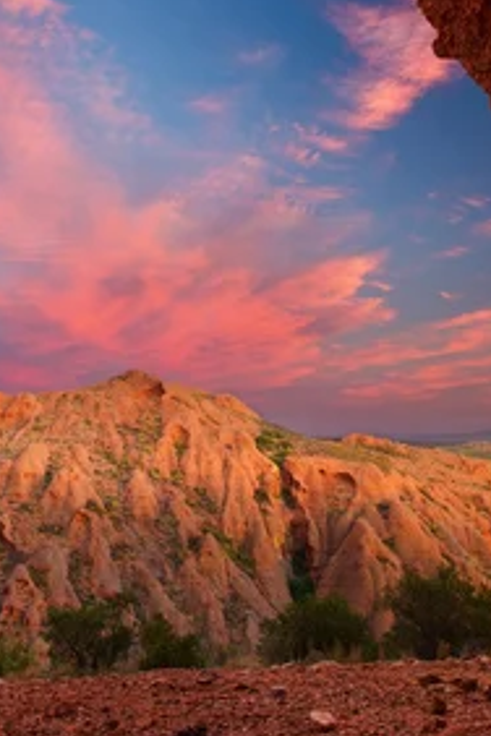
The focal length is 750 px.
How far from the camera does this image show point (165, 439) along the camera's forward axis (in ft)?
167

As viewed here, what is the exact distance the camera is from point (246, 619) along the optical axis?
38439mm

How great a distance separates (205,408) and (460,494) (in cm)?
1870

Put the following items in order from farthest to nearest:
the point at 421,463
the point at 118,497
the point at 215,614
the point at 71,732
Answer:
the point at 421,463, the point at 118,497, the point at 215,614, the point at 71,732

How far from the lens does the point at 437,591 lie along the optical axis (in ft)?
61.7

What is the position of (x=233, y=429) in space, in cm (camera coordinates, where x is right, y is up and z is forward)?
(-105, -410, 5506)

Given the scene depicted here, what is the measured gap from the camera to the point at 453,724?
623 cm

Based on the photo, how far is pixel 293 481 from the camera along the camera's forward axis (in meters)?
50.8

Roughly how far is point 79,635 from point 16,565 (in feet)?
83.7

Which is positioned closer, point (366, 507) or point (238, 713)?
point (238, 713)

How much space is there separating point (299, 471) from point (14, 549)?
1935 centimetres

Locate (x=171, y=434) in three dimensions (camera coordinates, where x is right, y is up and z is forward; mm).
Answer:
(-5266, -4279, 52039)

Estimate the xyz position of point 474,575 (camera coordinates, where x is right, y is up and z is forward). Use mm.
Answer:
(11845, -10583, 42888)

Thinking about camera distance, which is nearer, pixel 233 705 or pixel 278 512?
pixel 233 705

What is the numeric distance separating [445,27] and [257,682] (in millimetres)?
6281

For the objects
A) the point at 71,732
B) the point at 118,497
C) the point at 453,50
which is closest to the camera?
the point at 453,50

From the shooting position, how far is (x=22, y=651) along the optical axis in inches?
603

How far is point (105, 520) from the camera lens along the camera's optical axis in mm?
42374

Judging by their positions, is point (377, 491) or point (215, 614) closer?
point (215, 614)

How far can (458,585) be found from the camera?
1963 cm

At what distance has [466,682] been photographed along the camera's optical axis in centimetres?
758

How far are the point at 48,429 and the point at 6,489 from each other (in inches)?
305

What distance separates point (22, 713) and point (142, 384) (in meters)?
50.1
